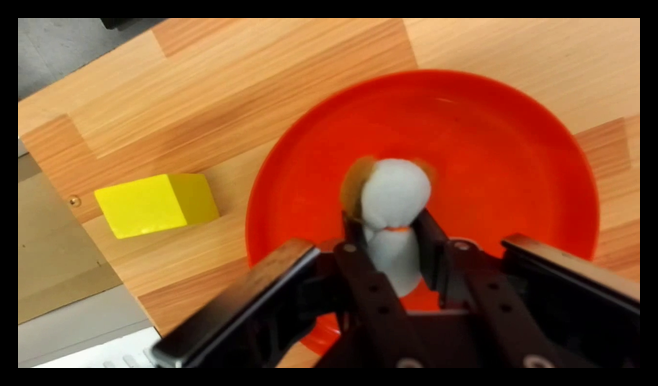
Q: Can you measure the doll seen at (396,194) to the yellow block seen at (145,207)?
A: ~125 mm
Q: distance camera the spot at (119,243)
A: ~234 mm
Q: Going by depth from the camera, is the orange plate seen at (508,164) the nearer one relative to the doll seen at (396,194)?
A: no
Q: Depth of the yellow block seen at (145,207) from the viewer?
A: ~180 mm
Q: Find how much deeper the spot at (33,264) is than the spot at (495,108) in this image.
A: ~183 mm
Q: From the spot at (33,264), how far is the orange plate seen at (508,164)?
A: ~438 mm
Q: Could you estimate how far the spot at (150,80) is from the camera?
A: ~195 mm
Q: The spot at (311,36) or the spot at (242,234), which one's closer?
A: the spot at (311,36)
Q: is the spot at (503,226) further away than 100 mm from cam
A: yes
